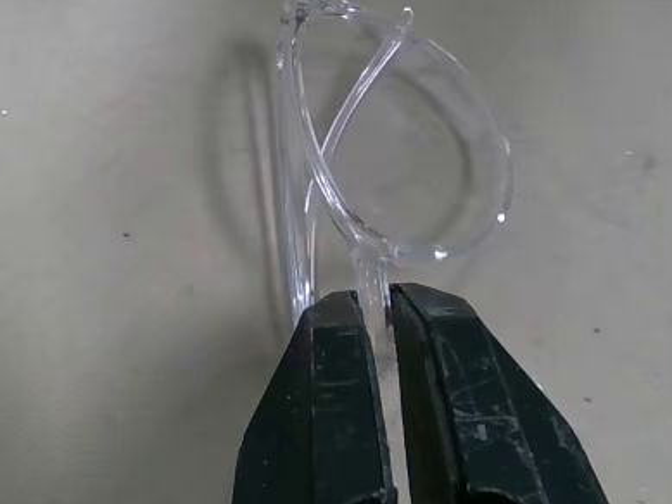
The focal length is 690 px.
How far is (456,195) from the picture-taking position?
0.456 ft

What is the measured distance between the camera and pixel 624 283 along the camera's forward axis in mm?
137

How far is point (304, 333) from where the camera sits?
0.08m

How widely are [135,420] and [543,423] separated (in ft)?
0.25

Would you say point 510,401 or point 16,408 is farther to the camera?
point 16,408

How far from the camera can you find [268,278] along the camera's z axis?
13.0cm

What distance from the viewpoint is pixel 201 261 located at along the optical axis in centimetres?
13.0

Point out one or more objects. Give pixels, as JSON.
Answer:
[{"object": "clear glasses", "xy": [393, 154]}]

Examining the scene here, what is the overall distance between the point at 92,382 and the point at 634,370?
101 millimetres

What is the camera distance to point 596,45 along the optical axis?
152mm

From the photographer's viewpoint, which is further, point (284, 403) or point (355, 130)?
point (355, 130)

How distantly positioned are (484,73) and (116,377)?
9.7 cm

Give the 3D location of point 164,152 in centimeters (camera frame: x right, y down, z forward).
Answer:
(-3.4, -2.0, 13.6)

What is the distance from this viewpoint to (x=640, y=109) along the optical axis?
14.9 centimetres

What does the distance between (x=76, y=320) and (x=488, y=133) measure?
0.09m

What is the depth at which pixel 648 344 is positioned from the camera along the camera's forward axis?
134 mm

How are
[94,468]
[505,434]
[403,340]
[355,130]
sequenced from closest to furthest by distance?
[505,434], [403,340], [94,468], [355,130]

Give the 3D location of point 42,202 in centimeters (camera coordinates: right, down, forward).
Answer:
(-5.7, -1.0, 13.0)
